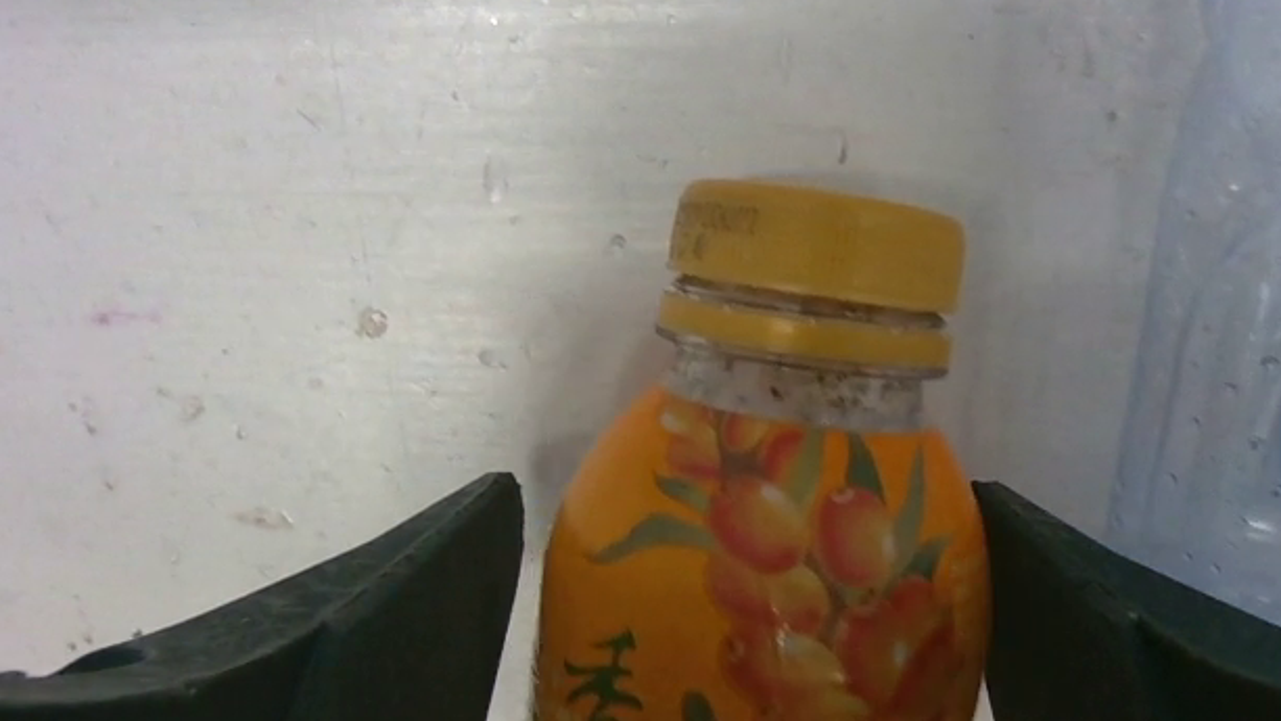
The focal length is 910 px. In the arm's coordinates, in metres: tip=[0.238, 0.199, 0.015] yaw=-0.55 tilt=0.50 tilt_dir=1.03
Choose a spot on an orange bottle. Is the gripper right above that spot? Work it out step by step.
Orange bottle: at (761, 621)
Where the gripper would land: (739, 492)
Gap right in the image ≈ 0.003 m
Gap up in the image ≈ 0.010 m, ignoring height (the point only appears below the landing spot because of the viewpoint)
Image right, in the arm's axes = (cos(yaw), sin(yaw)) = (cos(-0.55), sin(-0.55)) = (0.853, -0.523)
Image up, in the arm's axes = (-sin(yaw), cos(yaw)) = (0.523, 0.853)
Move = gap right × image right + gap up × image up = 0.003 × (0.853, -0.523) + 0.010 × (0.523, 0.853) = (0.008, 0.007) m
New position = tip + move = (0.238, 0.199) + (0.008, 0.007) = (0.246, 0.206) m
Distance to move = √(0.008² + 0.007²) = 0.011 m
Lined up (within 0.02 m)? 0.011 < 0.02, so yes
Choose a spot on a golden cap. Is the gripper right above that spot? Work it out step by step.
Golden cap: at (799, 241)
Where the gripper would land: (739, 492)
Gap right in the image ≈ 0.007 m
Gap up in the image ≈ 0.048 m
Image right, in the arm's axes = (cos(yaw), sin(yaw)) = (cos(-0.55), sin(-0.55)) = (0.853, -0.523)
Image up, in the arm's axes = (-sin(yaw), cos(yaw)) = (0.523, 0.853)
Move = gap right × image right + gap up × image up = 0.007 × (0.853, -0.523) + 0.048 × (0.523, 0.853) = (0.031, 0.037) m
New position = tip + move = (0.238, 0.199) + (0.031, 0.037) = (0.269, 0.236) m
Distance to move = √(0.031² + 0.037²) = 0.048 m
Lined up (within 0.02 m)? 0.048 ≥ 0.02, so no
